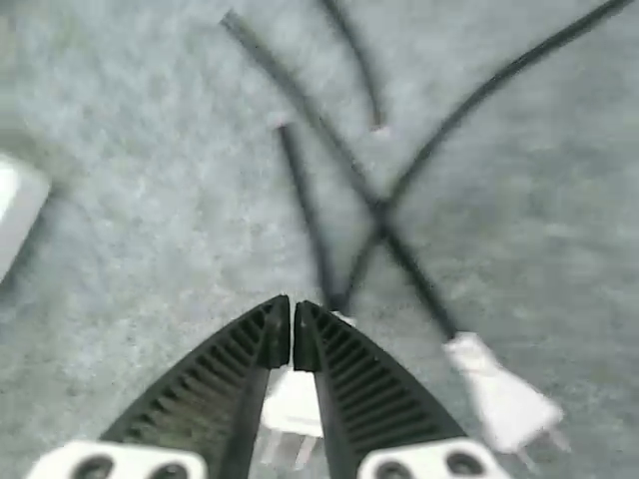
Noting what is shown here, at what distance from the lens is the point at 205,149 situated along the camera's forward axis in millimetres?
169

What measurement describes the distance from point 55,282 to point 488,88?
0.565ft

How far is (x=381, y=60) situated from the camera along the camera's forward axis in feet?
0.539

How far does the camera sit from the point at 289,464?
6.56 inches

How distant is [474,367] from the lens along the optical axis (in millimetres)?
155

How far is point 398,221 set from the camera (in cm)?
16.2

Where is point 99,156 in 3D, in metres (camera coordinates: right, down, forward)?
(-0.081, -0.030, 0.170)

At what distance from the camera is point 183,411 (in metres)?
0.086

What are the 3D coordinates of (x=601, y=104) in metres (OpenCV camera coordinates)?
(0.102, -0.047, 0.162)

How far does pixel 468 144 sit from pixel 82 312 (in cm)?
15.3

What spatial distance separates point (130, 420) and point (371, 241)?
10.1 cm

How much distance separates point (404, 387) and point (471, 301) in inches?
3.03

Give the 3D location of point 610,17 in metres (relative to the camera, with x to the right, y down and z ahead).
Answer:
(0.106, -0.079, 0.163)

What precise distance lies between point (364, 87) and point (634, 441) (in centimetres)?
16.2

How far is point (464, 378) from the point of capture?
163 millimetres

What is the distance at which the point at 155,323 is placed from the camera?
16.6cm

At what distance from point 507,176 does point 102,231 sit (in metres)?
0.149

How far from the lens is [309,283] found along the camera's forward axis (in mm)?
165
